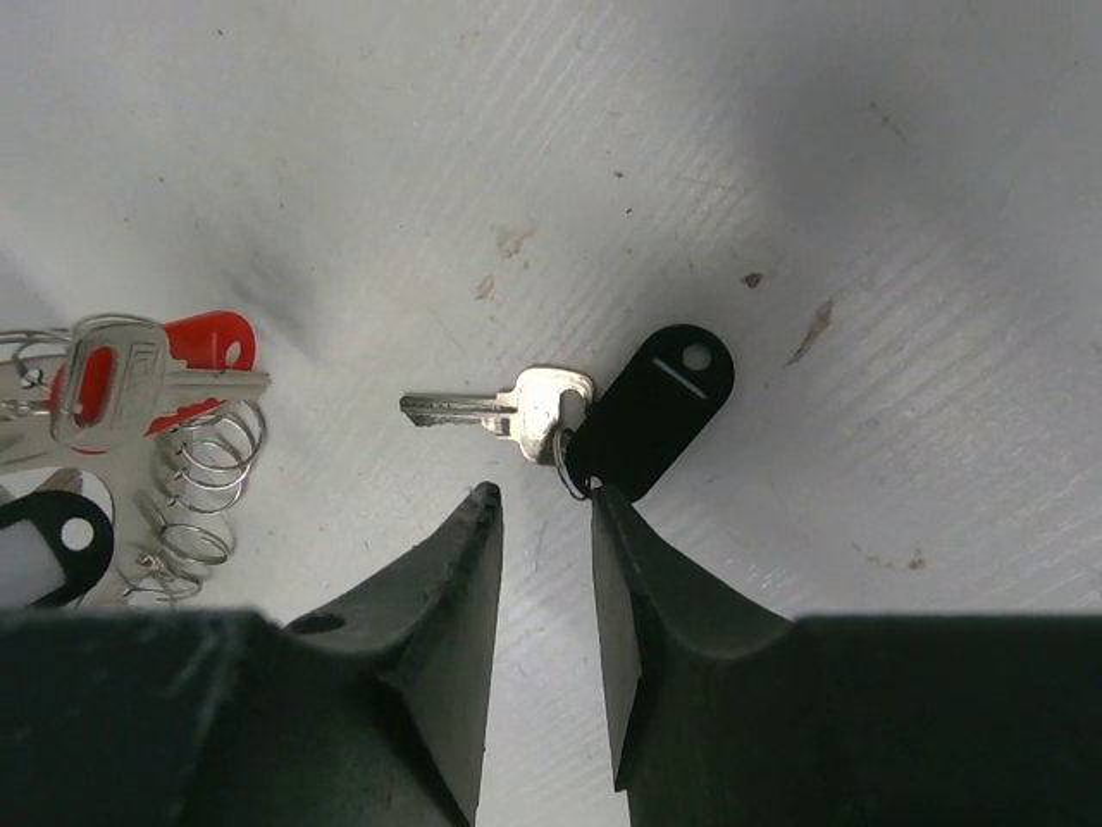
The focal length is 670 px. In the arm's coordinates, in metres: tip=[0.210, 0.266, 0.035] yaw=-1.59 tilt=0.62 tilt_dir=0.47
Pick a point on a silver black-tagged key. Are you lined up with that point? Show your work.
Silver black-tagged key: at (560, 416)
Spot straight below the gripper: (567, 471)
Error right in the picture ≈ -0.002 m
Error up in the picture ≈ 0.014 m
Picture right, in the arm's axes = (cos(yaw), sin(yaw)) = (cos(-1.59), sin(-1.59)) = (-0.019, -1.000)
Picture up, in the arm's axes = (-sin(yaw), cos(yaw)) = (1.000, -0.019)
Move = error right * picture right + error up * picture up = -0.002 * (-0.019, -1.000) + 0.014 * (1.000, -0.019) = (0.014, 0.002) m
Target = tip + move = (0.210, 0.266) + (0.014, 0.002) = (0.224, 0.268) m
Length of the move = sqrt(0.014^2 + 0.002^2) = 0.014 m
Lined up (within 0.02 m)? 0.014 < 0.02, so yes
